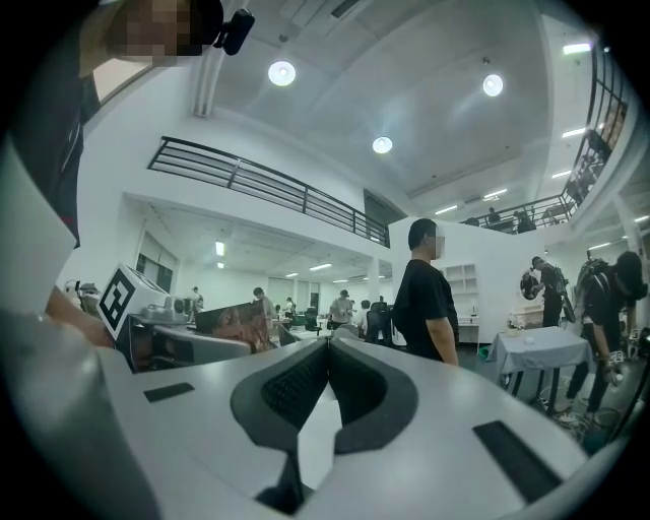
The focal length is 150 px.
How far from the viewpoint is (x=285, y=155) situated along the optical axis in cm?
374.9

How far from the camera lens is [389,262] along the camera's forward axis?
493.6cm

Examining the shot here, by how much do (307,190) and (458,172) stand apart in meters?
6.956

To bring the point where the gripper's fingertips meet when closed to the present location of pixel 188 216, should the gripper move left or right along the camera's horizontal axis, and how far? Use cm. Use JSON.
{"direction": "left", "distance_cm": 295.9}

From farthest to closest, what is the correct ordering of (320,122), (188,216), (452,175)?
(452,175), (320,122), (188,216)

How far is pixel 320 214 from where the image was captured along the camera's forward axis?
4.000 metres

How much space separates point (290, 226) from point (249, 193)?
3.961 ft

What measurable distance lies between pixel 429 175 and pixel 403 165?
5.009ft

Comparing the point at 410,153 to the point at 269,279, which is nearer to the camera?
the point at 410,153

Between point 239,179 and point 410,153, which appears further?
point 410,153

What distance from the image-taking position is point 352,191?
5039 mm

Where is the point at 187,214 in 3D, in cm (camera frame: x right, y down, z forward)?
(-290.8, -101.1, 252.2)

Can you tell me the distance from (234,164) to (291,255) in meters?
3.128

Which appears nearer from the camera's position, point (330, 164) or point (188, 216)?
point (188, 216)

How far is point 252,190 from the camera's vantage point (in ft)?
9.975

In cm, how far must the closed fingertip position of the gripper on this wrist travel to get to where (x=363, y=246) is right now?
436.3

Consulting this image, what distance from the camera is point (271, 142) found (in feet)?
11.633

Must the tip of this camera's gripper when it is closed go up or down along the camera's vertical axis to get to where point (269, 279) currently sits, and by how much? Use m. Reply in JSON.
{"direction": "down", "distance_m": 0.801}

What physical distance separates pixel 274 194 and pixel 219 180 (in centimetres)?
124.1

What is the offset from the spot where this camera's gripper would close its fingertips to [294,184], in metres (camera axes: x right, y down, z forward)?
(-0.805, -2.070, 3.558)

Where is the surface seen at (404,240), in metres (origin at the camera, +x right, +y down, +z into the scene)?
(2.591, -0.740, 4.696)

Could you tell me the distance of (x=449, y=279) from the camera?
3.414 meters

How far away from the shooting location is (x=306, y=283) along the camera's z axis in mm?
8349

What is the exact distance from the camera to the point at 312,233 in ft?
11.324

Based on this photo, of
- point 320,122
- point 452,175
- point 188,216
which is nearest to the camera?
point 188,216

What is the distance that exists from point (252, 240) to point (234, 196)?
60.94 inches

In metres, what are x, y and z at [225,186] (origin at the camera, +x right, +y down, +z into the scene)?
(-2.055, -1.578, 2.665)
